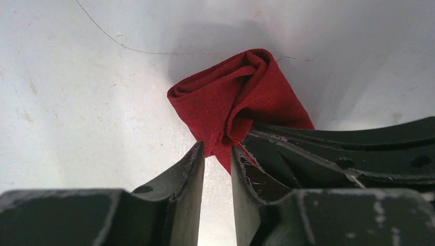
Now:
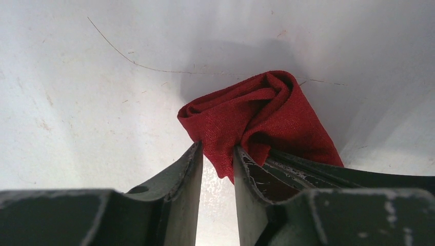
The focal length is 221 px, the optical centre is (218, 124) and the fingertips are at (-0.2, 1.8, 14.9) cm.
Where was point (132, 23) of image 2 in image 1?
[120, 6]
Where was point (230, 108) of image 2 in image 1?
[217, 88]
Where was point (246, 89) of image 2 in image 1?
[230, 67]
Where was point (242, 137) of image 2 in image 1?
[230, 114]
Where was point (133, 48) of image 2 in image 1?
[121, 30]
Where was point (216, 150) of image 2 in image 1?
[205, 130]
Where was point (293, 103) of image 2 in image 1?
[272, 76]
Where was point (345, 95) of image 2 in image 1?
[315, 70]
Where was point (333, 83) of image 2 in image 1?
[304, 60]
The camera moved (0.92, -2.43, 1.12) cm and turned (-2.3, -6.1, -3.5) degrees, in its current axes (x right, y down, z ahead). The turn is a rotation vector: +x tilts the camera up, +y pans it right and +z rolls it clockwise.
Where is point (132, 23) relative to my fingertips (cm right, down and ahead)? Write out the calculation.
Match in image 1: (120, 6)
Lens distortion: small
Without the rotation = (120, 6) rotated by (2.3, 6.1, 3.5) degrees = (153, -6)
Shift in y = -6 - 23 = -29 px
Pixels from centre = -6 - 124 = -130 px
Depth = (focal length * move down - pixels from centre * move ahead) / shift = (221 * (-2.43) - (-130) * 1.12) / (-29) = (-537.03 - (-145.6)) / (-29) = -391.43 / (-29) = 13.5 cm
Right of the camera = (x - centre x) * depth / focal length = (132 - 218) * 13.5 / 221 = -5.3 cm
Down from the camera = (y - centre y) * depth / focal length = (23 - 124) * 13.5 / 221 = -6.2 cm
Offset = (right, down, depth) - fingertips = (-5.3, -6.2, 13.5) - (-0.2, 1.8, 14.9) = (-5.1, -8.0, -1.4) cm
Would closing now pinch that exact spot? no
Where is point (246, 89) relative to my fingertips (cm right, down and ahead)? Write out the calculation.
Match in image 1: (230, 67)
Lens distortion: small
Without the rotation = (230, 67) rotated by (2.3, 6.1, 3.5) degrees = (258, 58)
Shift in y = 58 - 89 = -31 px
Pixels from centre = 58 - 124 = -66 px
Depth = (focal length * move down - pixels from centre * move ahead) / shift = (221 * (-2.43) - (-66) * 1.12) / (-31) = (-537.03 - (-73.92)) / (-31) = -463.11 / (-31) = 14.9 cm
Right of the camera = (x - centre x) * depth / focal length = (246 - 218) * 14.9 / 221 = 1.9 cm
Down from the camera = (y - centre y) * depth / focal length = (89 - 124) * 14.9 / 221 = -2.4 cm
Offset = (right, down, depth) - fingertips = (1.9, -2.4, 14.9) - (-0.2, 1.8, 14.9) = (2.1, -4.2, 0.0) cm
Would closing now pinch that exact spot? no
